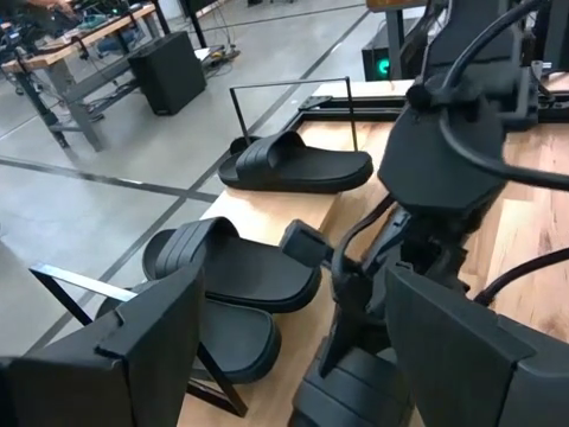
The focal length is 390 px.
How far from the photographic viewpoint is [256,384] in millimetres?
426

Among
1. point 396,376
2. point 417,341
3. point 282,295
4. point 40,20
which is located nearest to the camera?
point 417,341

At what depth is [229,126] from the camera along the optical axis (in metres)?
3.133

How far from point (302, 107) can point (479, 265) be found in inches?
21.87

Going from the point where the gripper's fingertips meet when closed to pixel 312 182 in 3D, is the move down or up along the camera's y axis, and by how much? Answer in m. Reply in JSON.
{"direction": "up", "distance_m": 0.065}

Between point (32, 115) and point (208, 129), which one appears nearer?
point (208, 129)

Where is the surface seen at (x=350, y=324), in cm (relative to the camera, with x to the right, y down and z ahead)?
(5.1, 8.6, 30.0)

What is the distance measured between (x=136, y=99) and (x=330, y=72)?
2.226m

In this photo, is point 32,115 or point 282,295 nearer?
point 282,295

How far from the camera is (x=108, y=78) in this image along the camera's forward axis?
347.4 cm

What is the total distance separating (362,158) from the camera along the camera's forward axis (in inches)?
22.18

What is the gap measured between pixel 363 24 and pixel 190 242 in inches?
174.38

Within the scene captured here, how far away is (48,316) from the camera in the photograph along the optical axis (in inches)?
75.29

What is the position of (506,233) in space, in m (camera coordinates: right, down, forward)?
(0.280, 0.025, 0.496)

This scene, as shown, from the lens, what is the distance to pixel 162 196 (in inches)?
100.44

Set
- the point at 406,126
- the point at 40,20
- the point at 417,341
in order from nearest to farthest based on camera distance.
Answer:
1. the point at 417,341
2. the point at 406,126
3. the point at 40,20

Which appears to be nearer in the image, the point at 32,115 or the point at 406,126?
the point at 406,126

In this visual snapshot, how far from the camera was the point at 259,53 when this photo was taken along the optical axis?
439.5cm

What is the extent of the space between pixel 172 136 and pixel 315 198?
293.5cm

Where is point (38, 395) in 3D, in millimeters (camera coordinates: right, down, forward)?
(-24, 18, 36)

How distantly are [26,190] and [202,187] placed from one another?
5.979 ft

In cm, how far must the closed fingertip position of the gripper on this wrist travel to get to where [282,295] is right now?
30.2

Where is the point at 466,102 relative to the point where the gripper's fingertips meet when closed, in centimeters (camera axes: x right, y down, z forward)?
(9.4, -8.0, 10.3)

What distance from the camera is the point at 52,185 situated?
10.256 feet

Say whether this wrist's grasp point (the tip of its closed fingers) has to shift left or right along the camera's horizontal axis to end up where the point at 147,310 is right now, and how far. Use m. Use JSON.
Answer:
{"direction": "left", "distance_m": 0.031}

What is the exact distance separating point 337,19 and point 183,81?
2.148m

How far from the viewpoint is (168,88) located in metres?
3.516
